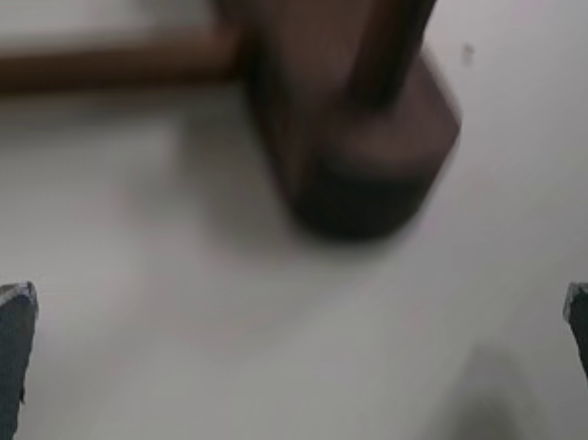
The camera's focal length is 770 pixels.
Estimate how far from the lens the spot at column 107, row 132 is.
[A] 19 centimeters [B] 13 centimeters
[B] 13 centimeters
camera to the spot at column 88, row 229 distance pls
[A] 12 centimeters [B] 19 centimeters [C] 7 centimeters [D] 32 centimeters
[A] 12 centimeters
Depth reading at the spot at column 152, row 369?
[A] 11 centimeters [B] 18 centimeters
[A] 11 centimeters
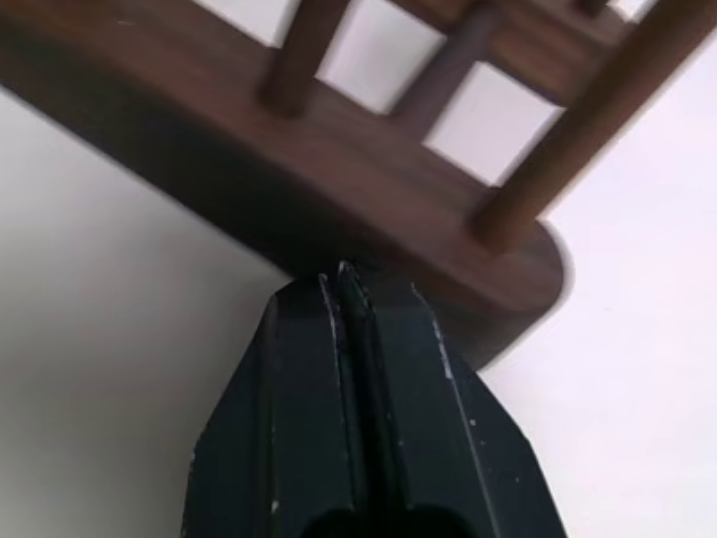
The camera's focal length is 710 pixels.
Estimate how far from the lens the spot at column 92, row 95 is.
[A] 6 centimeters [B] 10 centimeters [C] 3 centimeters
[B] 10 centimeters
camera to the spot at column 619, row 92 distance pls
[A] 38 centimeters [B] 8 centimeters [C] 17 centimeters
[B] 8 centimeters
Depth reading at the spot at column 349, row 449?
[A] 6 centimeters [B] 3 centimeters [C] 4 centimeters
[A] 6 centimeters
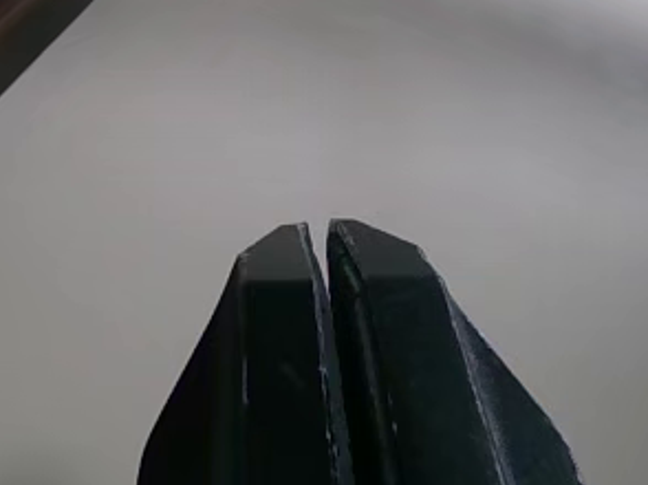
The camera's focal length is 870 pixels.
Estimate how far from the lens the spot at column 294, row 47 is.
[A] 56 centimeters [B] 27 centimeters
[B] 27 centimeters
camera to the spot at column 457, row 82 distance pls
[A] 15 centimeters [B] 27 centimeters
[B] 27 centimeters
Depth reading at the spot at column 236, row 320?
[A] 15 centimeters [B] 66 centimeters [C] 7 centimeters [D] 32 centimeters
[C] 7 centimeters
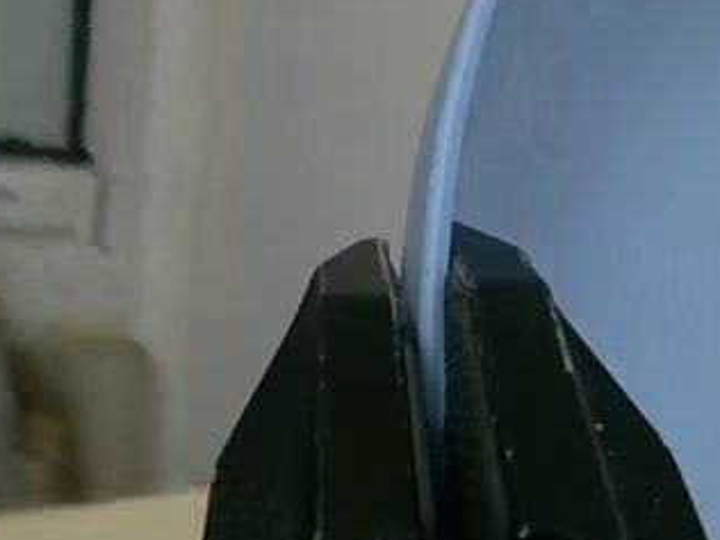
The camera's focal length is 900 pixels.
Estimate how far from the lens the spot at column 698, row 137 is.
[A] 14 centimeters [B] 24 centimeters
[A] 14 centimeters
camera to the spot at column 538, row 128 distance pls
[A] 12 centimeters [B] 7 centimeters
[A] 12 centimeters
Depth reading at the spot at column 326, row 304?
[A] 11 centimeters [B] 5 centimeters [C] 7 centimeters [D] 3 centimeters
[C] 7 centimeters
